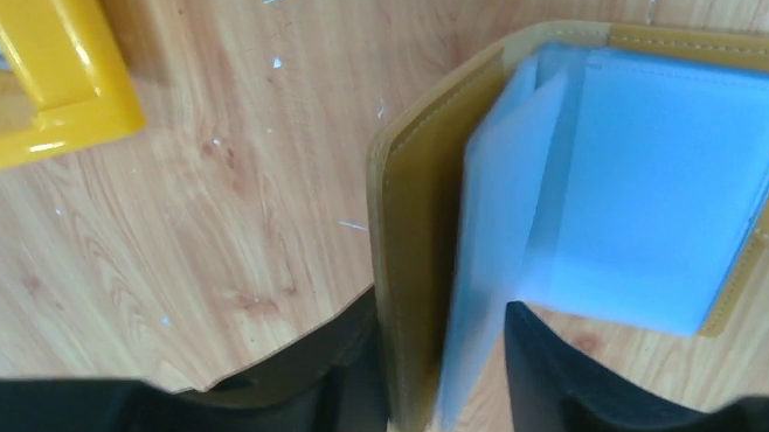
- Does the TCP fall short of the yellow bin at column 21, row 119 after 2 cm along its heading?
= yes
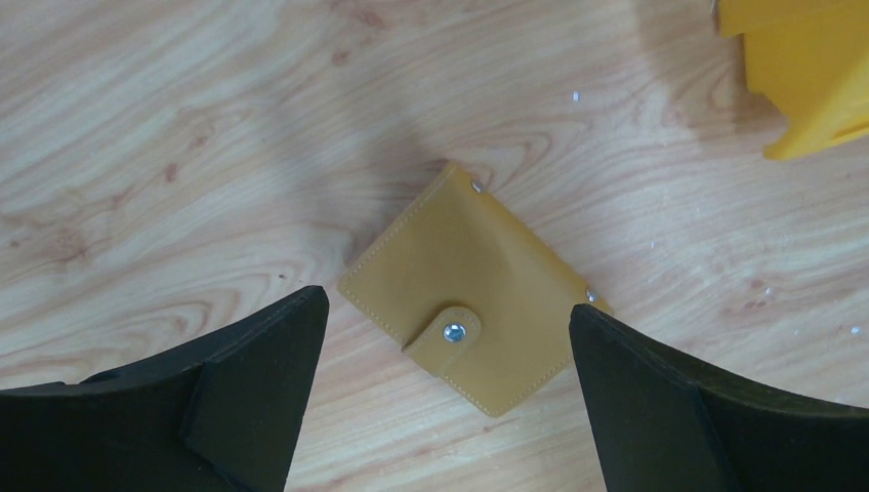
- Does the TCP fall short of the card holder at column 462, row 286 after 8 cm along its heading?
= no
